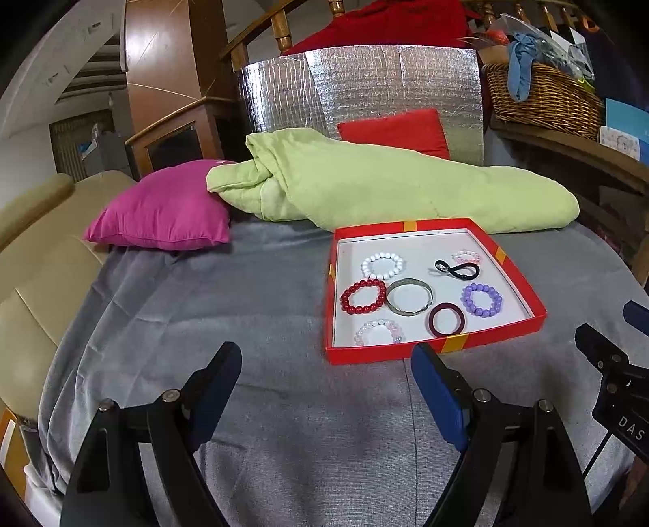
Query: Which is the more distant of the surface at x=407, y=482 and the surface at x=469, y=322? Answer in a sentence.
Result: I'd go with the surface at x=469, y=322.
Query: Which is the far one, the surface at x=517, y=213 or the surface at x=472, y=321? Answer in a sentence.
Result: The surface at x=517, y=213 is the farther one.
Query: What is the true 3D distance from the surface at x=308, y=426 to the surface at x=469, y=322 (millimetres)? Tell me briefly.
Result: Approximately 212 mm.
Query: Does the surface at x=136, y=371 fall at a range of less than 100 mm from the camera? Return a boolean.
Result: false
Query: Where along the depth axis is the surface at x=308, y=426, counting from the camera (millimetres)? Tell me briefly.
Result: 199 mm, roughly.
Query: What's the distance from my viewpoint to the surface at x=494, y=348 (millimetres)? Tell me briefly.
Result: About 221 mm.
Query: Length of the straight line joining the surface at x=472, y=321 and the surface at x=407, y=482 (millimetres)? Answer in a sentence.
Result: My estimate is 194 mm.
